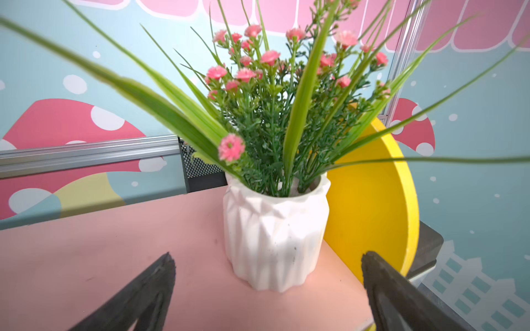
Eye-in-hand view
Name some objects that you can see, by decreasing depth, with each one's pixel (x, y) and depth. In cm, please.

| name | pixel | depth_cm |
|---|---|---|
| yellow curved chair | [373, 207] | 14.6 |
| white ceramic vase | [273, 243] | 12.6 |
| artificial pink flower plant | [252, 31] | 10.3 |
| artificial pink flower plant | [217, 72] | 9.4 |
| artificial pink flower plant | [231, 85] | 9.3 |
| artificial pink flower plant | [347, 39] | 9.0 |
| artificial pink flower plant | [269, 57] | 8.6 |
| artificial pink flower plant | [244, 74] | 8.6 |
| artificial pink flower plant | [231, 148] | 7.1 |

